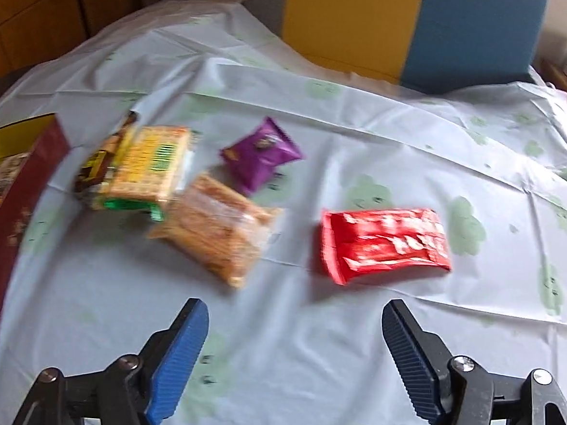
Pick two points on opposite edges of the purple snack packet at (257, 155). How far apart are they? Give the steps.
Physical size ≈ 5.9 cm
Opposite edges: (232, 174), (287, 135)
Apparent size = √((287 − 232)² + (174 − 135)²) = 67 px
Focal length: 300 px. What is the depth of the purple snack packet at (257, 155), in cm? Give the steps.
Distance from the camera = focal length × physical size ÷ apparent size = 300 × 5.9 ÷ 67 = 26.4 cm
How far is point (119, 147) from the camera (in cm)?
22.8
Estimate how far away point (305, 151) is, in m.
0.283
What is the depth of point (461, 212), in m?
0.258
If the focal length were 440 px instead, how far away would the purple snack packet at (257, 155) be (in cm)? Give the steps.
Distance from the camera = focal length × physical size ÷ apparent size = 440 × 5.9 ÷ 67 = 38.7 cm
